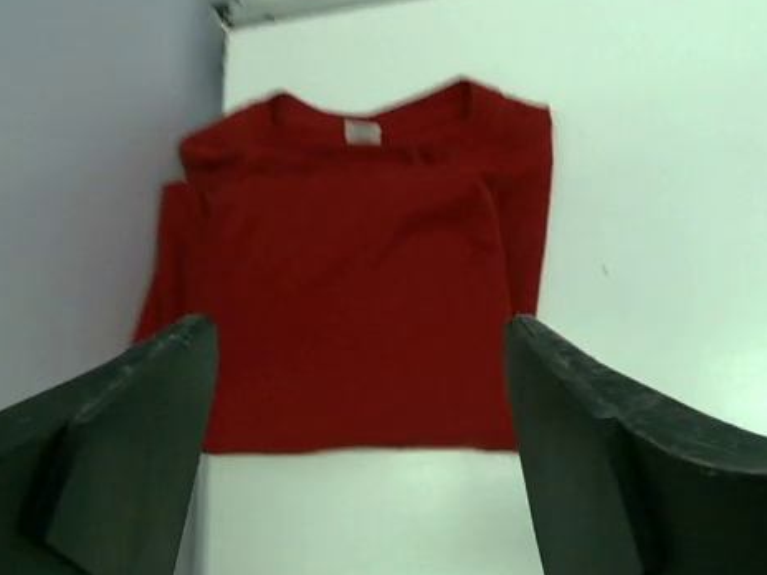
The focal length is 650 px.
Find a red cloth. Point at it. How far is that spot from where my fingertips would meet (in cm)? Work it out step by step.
Where the fingertips would meet: pixel (359, 324), depth ≈ 14.9 cm
Red cloth: pixel (359, 270), depth ≈ 44.2 cm
Ahead = object depth - fingertip depth = 44.2 - 14.9 = 29.3 cm
Right of the fingertips ≈ -1.1 cm
Down from the fingertips ≈ -0.5 cm
Straight-line distance = sqrt(ahead^2 + right^2 + down^2) = sqrt(29.3^2 + (-1.1)^2 + (-0.5)^2) = 29.3 cm
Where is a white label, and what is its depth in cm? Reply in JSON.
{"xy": [364, 133], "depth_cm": 48.9}
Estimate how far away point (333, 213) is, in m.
0.455
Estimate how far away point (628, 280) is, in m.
0.424
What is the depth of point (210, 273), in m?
0.462
